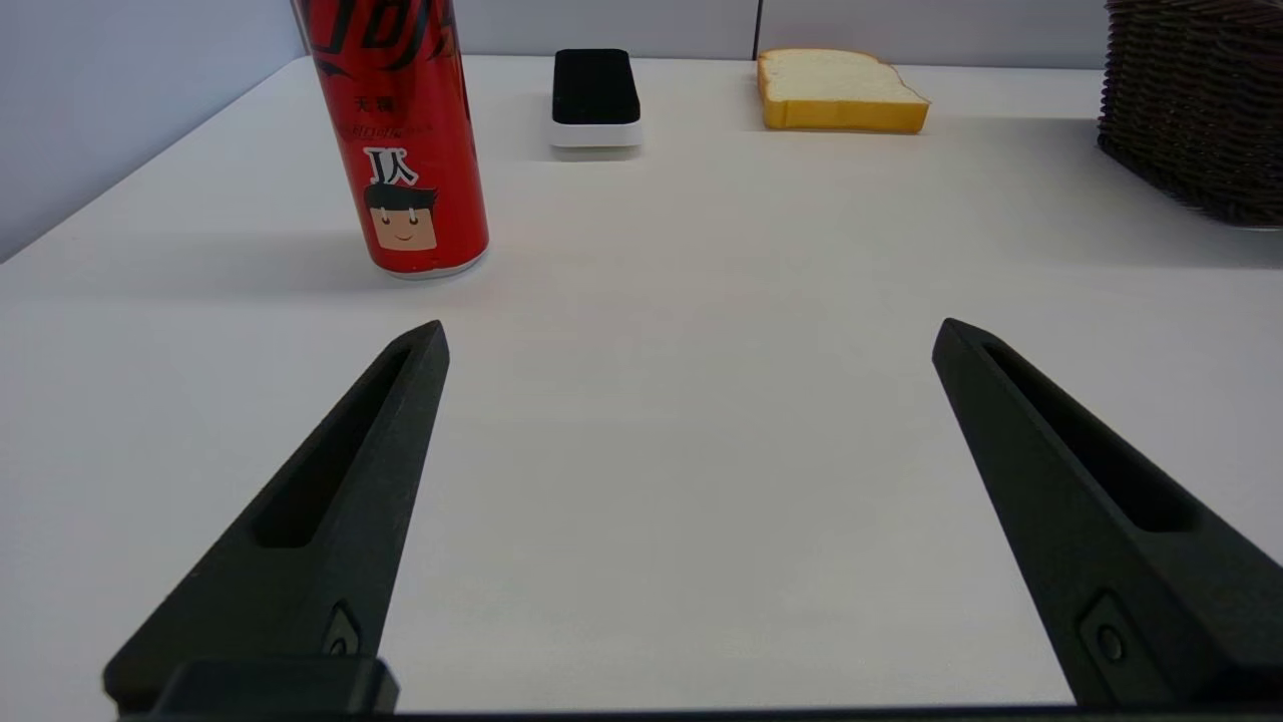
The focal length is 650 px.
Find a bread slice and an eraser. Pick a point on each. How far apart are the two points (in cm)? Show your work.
Bread slice: at (832, 89), depth ≈ 48.0 cm
Eraser: at (594, 94), depth ≈ 47.1 cm
Difference across the image ≈ 17.7 cm
Depth difference = 48.0 − 47.1 = 0.9 cm
Distance = √(difference across the image² + depth difference²) = √(17.7² + 0.9²) = 17.7 cm
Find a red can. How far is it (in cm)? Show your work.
Pixel: (406, 140)
Opposite edges: (338, 143), (471, 121)
Size in the image = √((471 − 338)² + (143 − 121)²) = 135 px
Actual size ≈ 5.7 cm
Distance from the camera = focal length × actual size / size in the image = 650 × 5.7 / 135 = 27.4 cm
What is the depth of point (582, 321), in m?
0.30
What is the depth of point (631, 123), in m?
0.43
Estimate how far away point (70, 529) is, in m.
0.22
